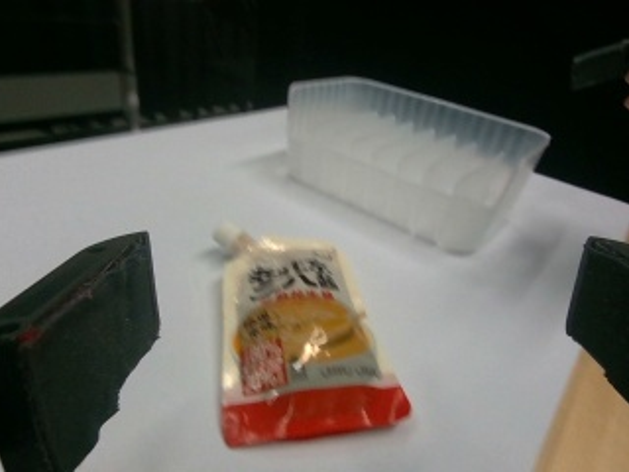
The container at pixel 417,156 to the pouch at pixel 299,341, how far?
Taking depth into account, the container at pixel 417,156 and the pouch at pixel 299,341 are 224 millimeters apart.
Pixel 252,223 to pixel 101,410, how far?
Taking depth into account, pixel 252,223 and pixel 101,410 are 299 millimeters apart.
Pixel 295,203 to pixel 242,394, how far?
Taking depth into account, pixel 295,203 and pixel 242,394 are 230 millimeters apart.
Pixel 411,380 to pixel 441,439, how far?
Taking depth into account, pixel 411,380 and pixel 441,439 are 37 millimeters apart.
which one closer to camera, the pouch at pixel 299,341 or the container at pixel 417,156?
In the comparison between the pouch at pixel 299,341 and the container at pixel 417,156, the closer to the camera is the pouch.
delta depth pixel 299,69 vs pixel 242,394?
Pixel 299,69 is farther from the camera than pixel 242,394 by 1278 millimeters.
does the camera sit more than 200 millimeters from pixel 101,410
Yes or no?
No.
